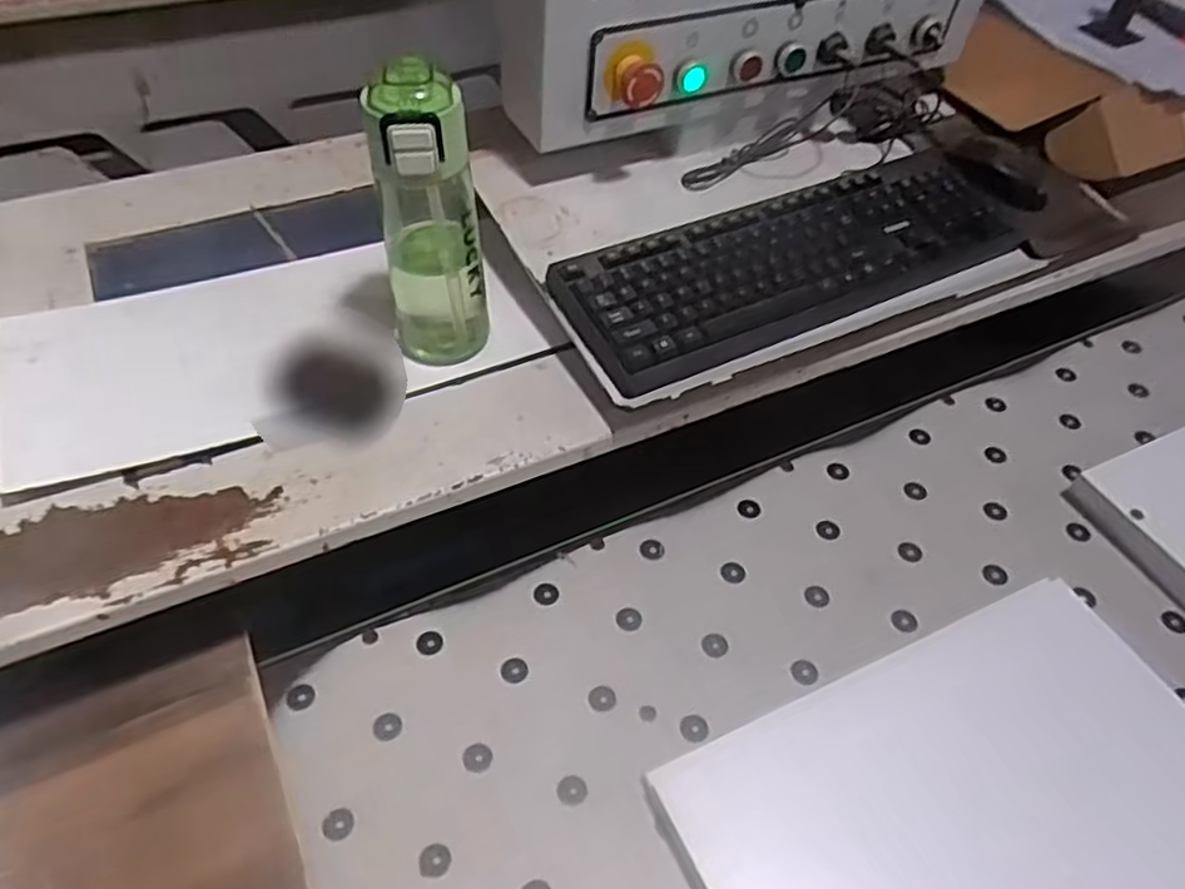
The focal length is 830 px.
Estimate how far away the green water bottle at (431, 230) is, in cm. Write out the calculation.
Edge pixels: (404, 55), (454, 365)
True size ≈ 23.1 cm
Apparent size = √((454 - 404)² + (365 - 55)²) = 314 px
Distance from the camera = focal length · true size / apparent size = 830 · 23.1 / 314 = 61.1 cm
